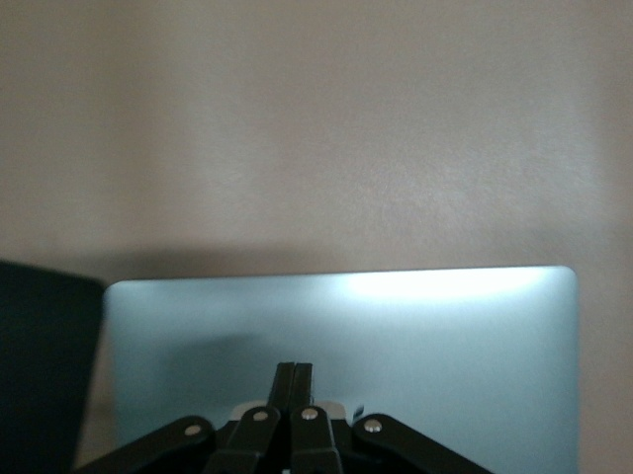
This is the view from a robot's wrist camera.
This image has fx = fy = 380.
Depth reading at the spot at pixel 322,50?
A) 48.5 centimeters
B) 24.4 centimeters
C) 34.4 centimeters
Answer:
B)
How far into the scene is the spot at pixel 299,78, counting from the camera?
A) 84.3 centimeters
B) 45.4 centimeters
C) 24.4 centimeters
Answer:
C)
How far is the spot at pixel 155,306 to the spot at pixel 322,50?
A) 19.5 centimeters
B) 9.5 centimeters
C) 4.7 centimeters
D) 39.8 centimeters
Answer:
A)
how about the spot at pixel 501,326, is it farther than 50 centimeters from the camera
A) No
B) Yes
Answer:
A)
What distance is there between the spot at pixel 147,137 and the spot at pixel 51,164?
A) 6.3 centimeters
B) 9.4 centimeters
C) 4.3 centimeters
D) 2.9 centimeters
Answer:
A)
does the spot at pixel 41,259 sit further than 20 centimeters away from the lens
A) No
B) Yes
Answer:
B)
